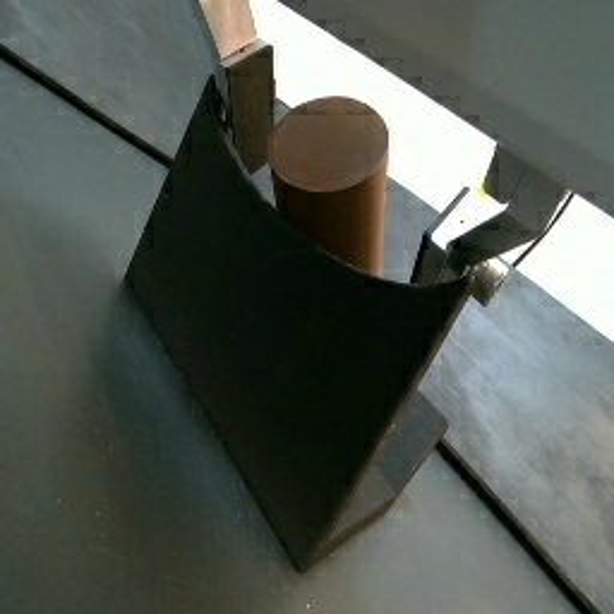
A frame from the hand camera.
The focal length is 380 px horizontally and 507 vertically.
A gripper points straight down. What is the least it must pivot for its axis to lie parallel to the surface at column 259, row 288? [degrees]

2°

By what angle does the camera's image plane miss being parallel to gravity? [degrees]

10°

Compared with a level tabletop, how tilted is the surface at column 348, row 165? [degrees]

57°

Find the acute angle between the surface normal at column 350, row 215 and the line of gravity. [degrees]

73°

